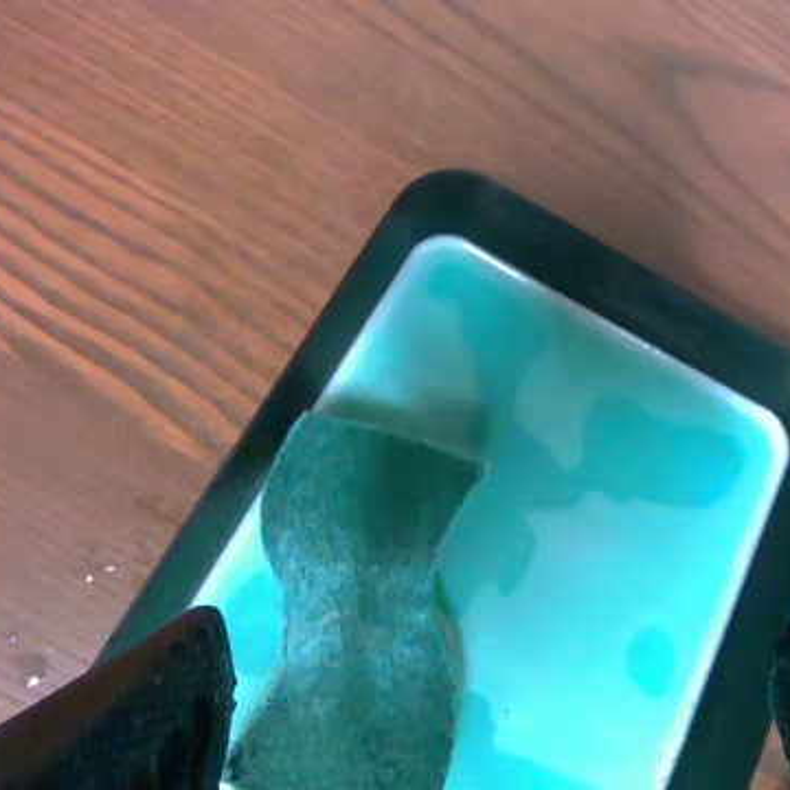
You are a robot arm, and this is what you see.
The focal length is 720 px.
To grasp the green rectangular sponge tray located at (661, 437), the jaws have to slide right.
Along the tool axis, the green rectangular sponge tray located at (661, 437) sits beyond the tool tip by 6.7 inches.
